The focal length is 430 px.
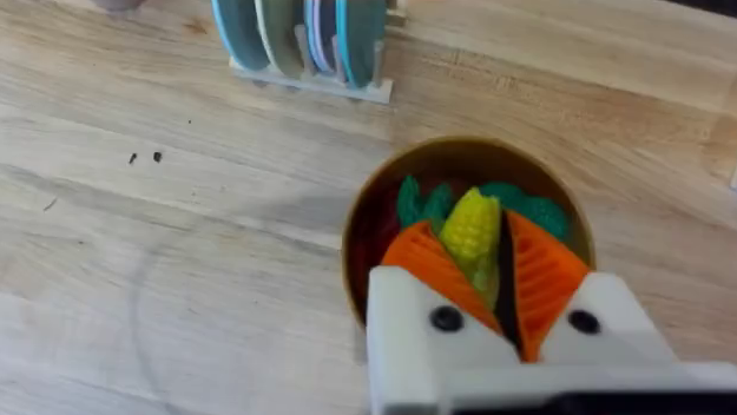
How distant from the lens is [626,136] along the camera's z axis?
34.7 centimetres

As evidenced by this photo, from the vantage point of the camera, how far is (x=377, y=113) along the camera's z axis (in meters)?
0.345

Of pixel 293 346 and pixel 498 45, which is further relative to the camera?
pixel 498 45

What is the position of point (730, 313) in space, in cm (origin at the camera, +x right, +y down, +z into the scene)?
(27.7, 8.1, 32.8)

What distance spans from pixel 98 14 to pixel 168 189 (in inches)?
6.23

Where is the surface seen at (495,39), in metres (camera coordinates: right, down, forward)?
(0.105, -0.139, 0.357)

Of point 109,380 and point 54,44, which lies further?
point 54,44

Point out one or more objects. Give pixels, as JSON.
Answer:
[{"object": "vegetable", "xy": [472, 228]}]

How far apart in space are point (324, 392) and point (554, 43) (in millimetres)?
332

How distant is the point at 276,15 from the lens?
0.260 metres

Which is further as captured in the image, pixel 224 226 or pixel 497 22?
pixel 497 22

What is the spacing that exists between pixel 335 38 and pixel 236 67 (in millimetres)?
106

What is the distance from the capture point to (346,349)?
31.6 cm

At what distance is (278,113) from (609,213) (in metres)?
0.272

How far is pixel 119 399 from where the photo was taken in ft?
1.007

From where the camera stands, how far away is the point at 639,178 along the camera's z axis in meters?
0.342

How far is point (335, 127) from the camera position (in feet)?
1.121

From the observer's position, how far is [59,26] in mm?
348
